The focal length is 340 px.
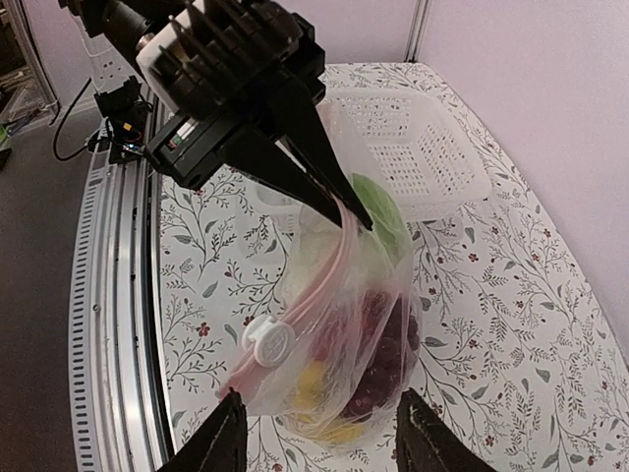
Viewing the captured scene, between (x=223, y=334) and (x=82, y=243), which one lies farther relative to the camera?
(x=82, y=243)

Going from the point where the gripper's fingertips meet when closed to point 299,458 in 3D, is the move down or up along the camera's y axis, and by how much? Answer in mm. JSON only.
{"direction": "down", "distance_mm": 206}

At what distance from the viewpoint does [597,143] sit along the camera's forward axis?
421 millimetres

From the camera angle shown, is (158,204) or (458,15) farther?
(458,15)

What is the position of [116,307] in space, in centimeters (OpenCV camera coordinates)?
(-28.6, 10.5, 41.5)

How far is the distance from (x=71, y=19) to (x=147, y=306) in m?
0.693

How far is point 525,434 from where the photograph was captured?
0.336 metres

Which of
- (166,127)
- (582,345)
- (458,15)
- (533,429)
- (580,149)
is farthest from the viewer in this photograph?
(458,15)

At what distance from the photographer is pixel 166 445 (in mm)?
319

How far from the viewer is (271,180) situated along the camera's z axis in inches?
5.77

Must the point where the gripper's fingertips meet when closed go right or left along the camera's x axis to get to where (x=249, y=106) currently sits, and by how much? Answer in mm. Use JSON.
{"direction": "left", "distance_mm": 30}

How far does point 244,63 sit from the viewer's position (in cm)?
12.2

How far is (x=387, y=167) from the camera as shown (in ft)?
1.922

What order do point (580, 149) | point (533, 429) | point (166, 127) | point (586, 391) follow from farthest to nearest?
point (580, 149) → point (586, 391) → point (533, 429) → point (166, 127)

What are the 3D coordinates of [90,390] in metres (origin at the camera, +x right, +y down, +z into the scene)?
(-0.297, 0.207, 0.340)

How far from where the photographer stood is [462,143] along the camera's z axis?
1.620 feet

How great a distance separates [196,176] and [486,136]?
2.359ft

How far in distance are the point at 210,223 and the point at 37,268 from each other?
1.063 feet

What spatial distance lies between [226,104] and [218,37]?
30 mm

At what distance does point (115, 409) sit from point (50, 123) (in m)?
0.738

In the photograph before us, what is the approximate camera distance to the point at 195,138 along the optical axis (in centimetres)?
13.5

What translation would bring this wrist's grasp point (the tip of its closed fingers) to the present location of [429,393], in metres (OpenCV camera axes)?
(0.143, 0.150, 0.280)

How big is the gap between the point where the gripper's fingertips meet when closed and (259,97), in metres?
0.121

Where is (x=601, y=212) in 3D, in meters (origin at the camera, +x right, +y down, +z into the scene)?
(0.503, -0.037, 0.439)

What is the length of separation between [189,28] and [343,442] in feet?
1.331

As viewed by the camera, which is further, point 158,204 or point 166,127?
point 158,204

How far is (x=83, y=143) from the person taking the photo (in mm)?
601
